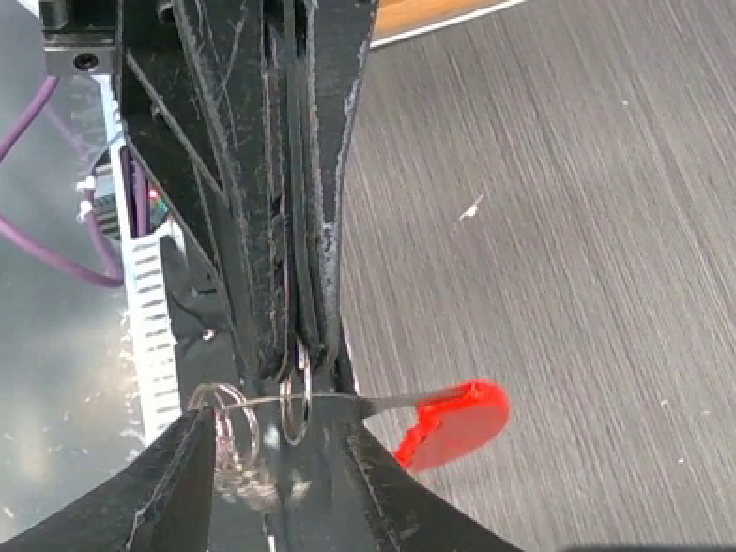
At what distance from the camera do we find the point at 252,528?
0.432 metres

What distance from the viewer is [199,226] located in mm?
176

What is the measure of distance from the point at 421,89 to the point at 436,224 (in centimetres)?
10.6

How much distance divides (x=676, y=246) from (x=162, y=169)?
0.383 metres

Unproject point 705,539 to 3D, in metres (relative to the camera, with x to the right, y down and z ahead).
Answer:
(0.185, 0.146, 0.413)

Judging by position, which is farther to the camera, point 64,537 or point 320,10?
point 320,10

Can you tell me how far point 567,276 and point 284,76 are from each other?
0.362 m

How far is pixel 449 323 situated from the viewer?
47.3cm

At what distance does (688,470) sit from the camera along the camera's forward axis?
0.428 meters

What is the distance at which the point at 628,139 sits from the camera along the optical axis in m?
0.510

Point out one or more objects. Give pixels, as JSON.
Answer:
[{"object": "silvery coil", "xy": [230, 417]}]

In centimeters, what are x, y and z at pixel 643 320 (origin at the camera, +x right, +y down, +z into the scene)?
(16.5, 2.8, 46.3)

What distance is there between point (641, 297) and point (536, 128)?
134 millimetres

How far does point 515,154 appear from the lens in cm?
51.4

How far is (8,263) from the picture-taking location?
0.517 meters

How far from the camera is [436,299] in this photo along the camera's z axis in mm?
480

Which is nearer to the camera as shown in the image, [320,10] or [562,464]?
[320,10]

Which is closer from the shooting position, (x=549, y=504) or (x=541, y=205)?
(x=549, y=504)
